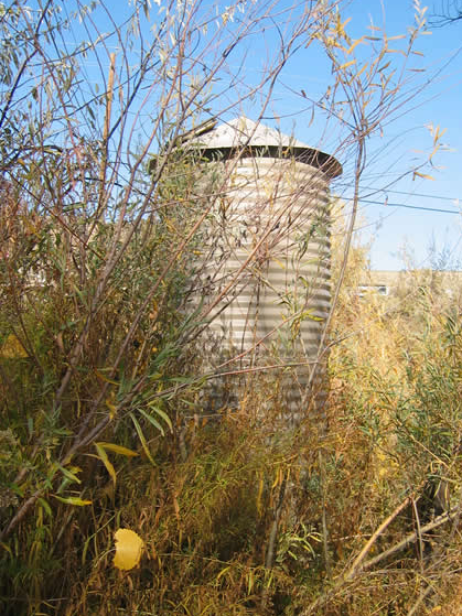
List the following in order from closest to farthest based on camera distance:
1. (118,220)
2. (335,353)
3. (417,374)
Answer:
(118,220), (417,374), (335,353)

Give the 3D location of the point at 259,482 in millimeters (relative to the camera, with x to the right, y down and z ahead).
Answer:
(109, 663, 2636)

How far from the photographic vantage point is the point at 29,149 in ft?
7.03

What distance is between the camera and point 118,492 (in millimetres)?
2441

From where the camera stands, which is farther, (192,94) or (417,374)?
(417,374)

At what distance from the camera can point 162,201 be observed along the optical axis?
2.25 m

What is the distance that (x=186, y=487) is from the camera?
2444 millimetres

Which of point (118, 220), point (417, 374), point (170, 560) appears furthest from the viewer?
point (417, 374)

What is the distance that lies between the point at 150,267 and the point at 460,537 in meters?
1.61

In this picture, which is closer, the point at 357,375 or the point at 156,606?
the point at 156,606

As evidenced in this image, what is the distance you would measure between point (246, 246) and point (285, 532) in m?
1.13

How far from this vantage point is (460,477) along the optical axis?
2899 millimetres

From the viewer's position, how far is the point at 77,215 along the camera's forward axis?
2250mm

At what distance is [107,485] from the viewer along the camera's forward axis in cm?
226

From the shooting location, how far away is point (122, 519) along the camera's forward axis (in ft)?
7.79

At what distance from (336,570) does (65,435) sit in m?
1.37

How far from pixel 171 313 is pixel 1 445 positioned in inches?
29.1

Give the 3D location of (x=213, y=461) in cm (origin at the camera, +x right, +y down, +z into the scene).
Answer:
(-7, 58, 262)

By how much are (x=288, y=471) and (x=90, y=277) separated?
1.04 meters

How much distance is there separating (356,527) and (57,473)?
1470 millimetres

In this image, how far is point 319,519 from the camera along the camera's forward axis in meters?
2.93

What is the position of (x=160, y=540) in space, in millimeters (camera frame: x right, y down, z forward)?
(-231, 762, 2269)

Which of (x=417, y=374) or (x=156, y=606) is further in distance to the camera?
(x=417, y=374)
